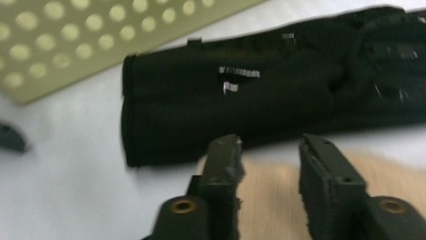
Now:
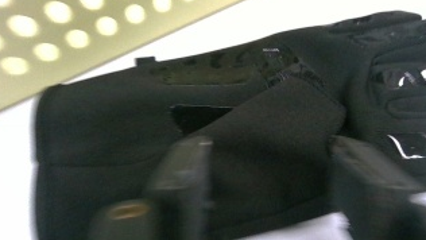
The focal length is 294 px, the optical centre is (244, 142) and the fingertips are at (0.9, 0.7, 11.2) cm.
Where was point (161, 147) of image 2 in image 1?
[206, 96]
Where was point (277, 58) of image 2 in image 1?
[291, 40]
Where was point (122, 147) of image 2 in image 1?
[179, 95]
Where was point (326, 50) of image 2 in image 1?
[329, 34]
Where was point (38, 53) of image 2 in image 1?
[121, 33]
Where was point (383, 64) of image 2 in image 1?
[372, 41]
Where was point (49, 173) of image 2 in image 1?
[132, 104]
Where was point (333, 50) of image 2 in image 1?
[335, 33]
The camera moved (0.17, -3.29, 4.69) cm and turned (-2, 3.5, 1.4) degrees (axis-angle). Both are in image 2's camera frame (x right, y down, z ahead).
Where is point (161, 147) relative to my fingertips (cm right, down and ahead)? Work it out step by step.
Same point in image 1: (206, 96)
Lens distortion: small
Without the rotation = (206, 96) rotated by (2, -3.5, -1.4) degrees = (186, 86)
Shift in y = 86 - 147 = -61 px
Pixels from centre = 86 - 142 = -56 px
Depth = (focal length * move down - pixels from centre * move ahead) / shift = (294 * (-3.29) - (-56) * 4.69) / (-61) = (-967.26 - (-262.64)) / (-61) = -704.62 / (-61) = 11.6 cm
Right of the camera = (x - centre x) * depth / focal length = (161 - 244) * 11.6 / 294 = -3.3 cm
Down from the camera = (y - centre y) * depth / focal length = (147 - 142) * 11.6 / 294 = 0.2 cm
From the fingertips = (right, down, depth) - fingertips = (-3.3, 0.2, 11.6) - (0.9, 0.7, 11.2) = (-4.2, -0.5, 0.4) cm
Between the fingers? maybe
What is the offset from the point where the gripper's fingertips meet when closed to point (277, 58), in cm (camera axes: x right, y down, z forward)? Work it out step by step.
Same point in image 1: (291, 40)
Lens distortion: small
Without the rotation = (291, 40) rotated by (2, -3.5, -1.4) degrees = (271, 28)
Shift in y = 28 - 58 = -30 px
Pixels from centre = 28 - 142 = -114 px
Depth = (focal length * move down - pixels from centre * move ahead) / shift = (294 * (-3.29) - (-114) * 4.69) / (-30) = (-967.26 - (-534.66)) / (-30) = -432.6 / (-30) = 14.4 cm
Right of the camera = (x - centre x) * depth / focal length = (277 - 244) * 14.4 / 294 = 1.6 cm
Down from the camera = (y - centre y) * depth / focal length = (58 - 142) * 14.4 / 294 = -4.1 cm
From the fingertips = (right, down, depth) - fingertips = (1.6, -4.1, 14.4) - (0.9, 0.7, 11.2) = (0.7, -4.8, 3.2) cm
Between the fingers? no
